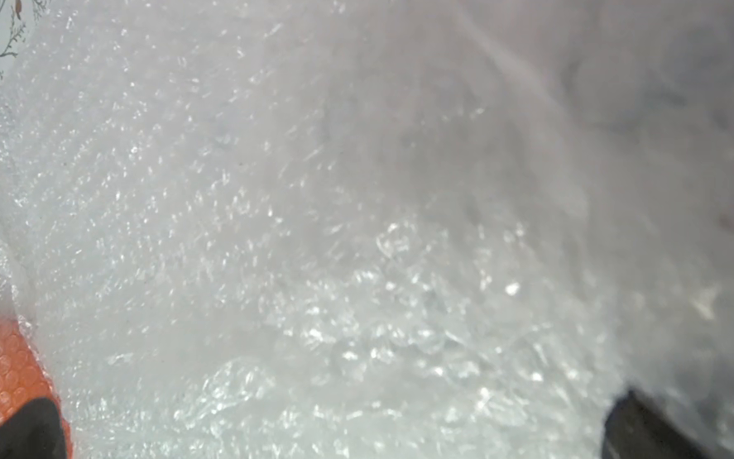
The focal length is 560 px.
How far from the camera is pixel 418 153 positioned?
0.13 m

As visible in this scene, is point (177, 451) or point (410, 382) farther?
point (177, 451)

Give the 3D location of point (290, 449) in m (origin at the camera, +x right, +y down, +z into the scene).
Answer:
(-0.025, 0.061, 0.185)

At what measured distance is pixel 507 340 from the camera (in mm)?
120

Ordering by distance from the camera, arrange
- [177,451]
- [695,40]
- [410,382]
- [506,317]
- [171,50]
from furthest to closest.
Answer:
[177,451]
[171,50]
[410,382]
[506,317]
[695,40]

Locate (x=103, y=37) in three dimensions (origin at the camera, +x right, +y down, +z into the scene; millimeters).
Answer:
(-121, -82, 238)

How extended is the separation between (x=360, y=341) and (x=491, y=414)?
3.9 cm

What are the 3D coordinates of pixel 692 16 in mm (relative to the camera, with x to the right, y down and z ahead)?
(49, -31, 83)

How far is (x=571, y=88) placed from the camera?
99mm

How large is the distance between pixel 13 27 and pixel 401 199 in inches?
13.40

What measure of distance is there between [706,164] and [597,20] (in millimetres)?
27

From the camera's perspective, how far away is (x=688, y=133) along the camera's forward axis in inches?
3.47

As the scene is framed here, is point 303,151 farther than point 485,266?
Yes

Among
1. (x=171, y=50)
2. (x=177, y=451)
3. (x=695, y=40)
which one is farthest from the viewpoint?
(x=177, y=451)

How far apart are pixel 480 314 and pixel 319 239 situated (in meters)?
0.05

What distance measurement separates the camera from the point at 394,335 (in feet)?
0.47

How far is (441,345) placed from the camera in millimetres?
133

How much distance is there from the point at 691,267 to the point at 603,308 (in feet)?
0.05

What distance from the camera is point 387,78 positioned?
0.417 feet

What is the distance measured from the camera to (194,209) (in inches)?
7.95

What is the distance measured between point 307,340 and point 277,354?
1.7 centimetres

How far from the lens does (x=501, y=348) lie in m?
0.12
